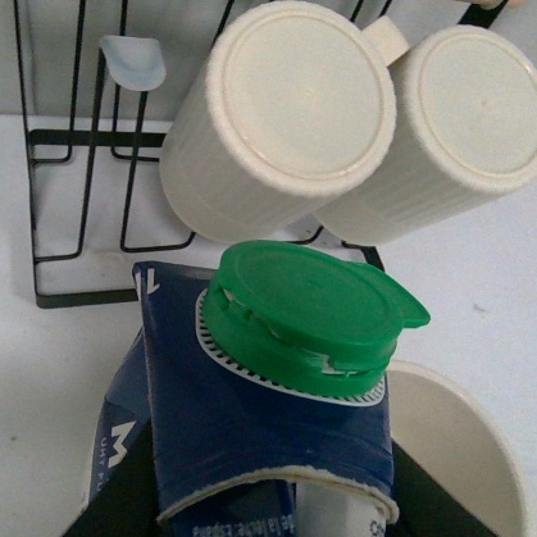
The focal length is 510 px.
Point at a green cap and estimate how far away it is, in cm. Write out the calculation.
Position in the image: (309, 309)
Edges: (207, 292), (396, 345)
Apparent size = √((396 - 207)² + (345 - 292)²) = 196 px
Physical size ≈ 2.8 cm
Distance = focal length · physical size / apparent size = 510 · 2.8 / 196 = 7.3 cm
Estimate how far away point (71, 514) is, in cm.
23.2
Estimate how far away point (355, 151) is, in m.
0.185
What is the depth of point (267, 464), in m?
0.063
